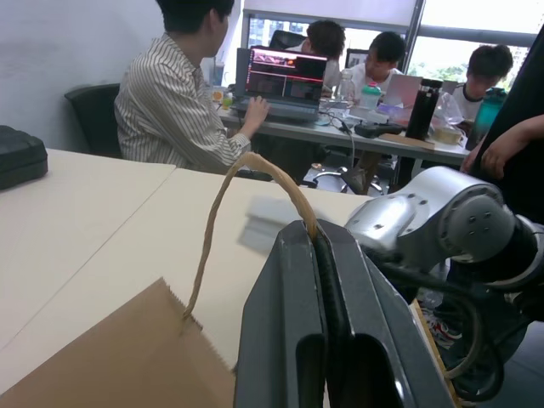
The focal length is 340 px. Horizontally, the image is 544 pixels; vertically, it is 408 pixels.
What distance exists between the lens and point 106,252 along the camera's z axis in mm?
468

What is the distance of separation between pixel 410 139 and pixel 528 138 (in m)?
0.48

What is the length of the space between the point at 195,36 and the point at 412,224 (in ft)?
3.07

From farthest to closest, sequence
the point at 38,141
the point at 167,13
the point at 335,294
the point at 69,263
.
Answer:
the point at 167,13 > the point at 38,141 > the point at 69,263 > the point at 335,294

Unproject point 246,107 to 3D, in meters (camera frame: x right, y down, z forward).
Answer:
(-0.090, -0.386, 1.318)

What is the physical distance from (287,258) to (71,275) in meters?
0.43

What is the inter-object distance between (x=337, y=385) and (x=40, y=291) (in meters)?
0.43

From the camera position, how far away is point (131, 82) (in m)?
0.98

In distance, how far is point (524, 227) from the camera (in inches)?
10.85

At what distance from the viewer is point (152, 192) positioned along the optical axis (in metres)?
0.64

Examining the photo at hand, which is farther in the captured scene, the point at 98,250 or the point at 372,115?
the point at 372,115

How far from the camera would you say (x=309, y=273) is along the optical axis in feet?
0.23

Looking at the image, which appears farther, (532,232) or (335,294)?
(532,232)

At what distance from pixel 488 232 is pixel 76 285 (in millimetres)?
438

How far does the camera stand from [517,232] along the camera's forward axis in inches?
10.61

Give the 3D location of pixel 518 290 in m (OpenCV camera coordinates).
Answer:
(0.217, 0.074, 0.288)

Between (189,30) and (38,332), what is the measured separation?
34.70 inches

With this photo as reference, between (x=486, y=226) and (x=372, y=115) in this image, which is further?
(x=372, y=115)

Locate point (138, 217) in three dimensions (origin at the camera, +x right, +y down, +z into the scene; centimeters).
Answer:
(-21.8, 2.0, 55.8)

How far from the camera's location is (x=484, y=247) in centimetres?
26.0

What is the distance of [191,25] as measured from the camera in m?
0.94

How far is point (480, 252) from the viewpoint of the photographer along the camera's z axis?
0.858 ft

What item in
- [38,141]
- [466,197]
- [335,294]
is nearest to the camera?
[335,294]
